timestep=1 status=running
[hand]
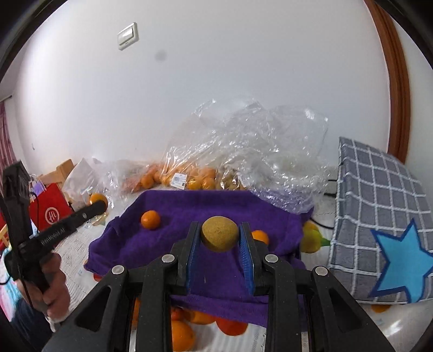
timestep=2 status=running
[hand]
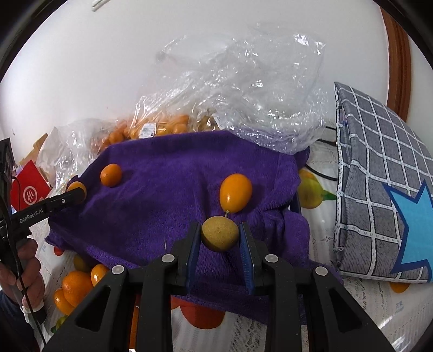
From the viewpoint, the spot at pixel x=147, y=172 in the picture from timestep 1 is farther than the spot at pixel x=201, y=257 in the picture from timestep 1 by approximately 239 millimeters.
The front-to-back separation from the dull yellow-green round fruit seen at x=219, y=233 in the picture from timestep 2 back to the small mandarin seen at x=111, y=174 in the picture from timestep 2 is 118 millimeters.
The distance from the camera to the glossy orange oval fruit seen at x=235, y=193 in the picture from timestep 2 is 156 millimeters.
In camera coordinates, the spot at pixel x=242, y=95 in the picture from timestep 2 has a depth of 243 millimeters.
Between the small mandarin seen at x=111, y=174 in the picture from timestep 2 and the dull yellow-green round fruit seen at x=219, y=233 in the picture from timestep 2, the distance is 214 millimeters.
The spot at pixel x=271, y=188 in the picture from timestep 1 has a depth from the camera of 283 millimeters.
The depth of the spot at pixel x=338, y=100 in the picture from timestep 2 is 210 millimeters.
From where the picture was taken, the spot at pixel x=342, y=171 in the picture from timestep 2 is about 155 millimeters away.
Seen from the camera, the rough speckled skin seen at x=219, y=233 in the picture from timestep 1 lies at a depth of 108 millimeters.
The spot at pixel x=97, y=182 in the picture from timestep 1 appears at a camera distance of 540 millimeters.
